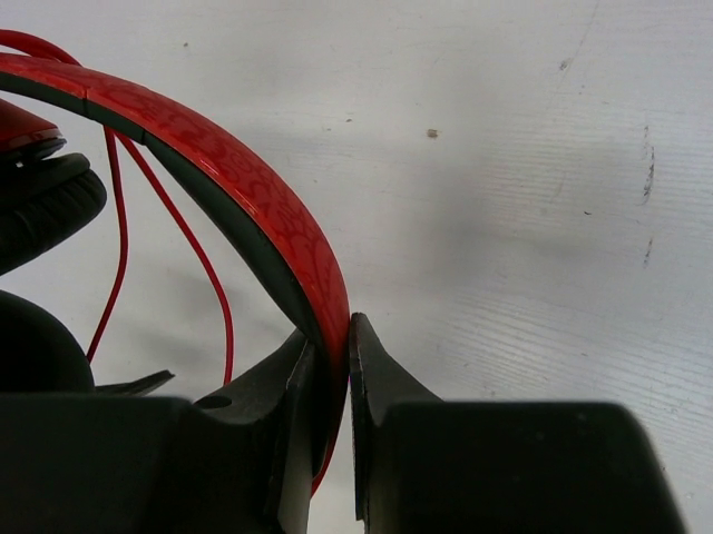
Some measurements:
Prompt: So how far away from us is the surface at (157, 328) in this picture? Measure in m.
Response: about 0.397 m

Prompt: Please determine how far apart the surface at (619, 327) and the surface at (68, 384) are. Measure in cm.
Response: about 25.6 cm

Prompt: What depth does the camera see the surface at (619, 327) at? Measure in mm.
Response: about 224 mm

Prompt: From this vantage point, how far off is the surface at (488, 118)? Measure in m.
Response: about 0.236 m

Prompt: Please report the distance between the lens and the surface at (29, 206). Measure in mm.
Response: about 120 mm

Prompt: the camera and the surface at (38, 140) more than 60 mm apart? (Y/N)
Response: Y

